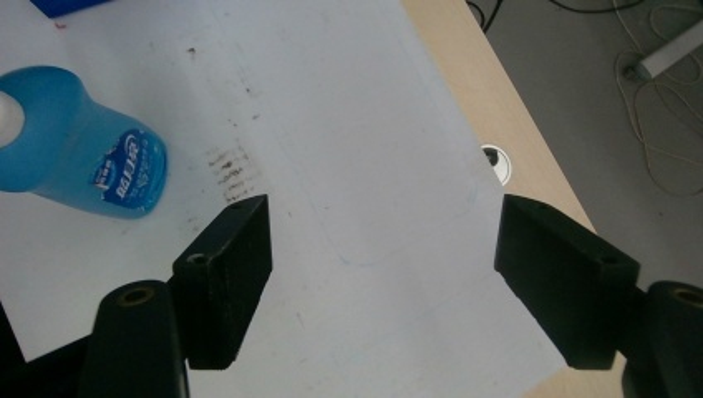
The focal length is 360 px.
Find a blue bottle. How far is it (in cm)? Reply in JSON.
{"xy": [82, 155], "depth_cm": 23.5}
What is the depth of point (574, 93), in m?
1.205
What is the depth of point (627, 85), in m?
1.236
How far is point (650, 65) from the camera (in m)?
1.178
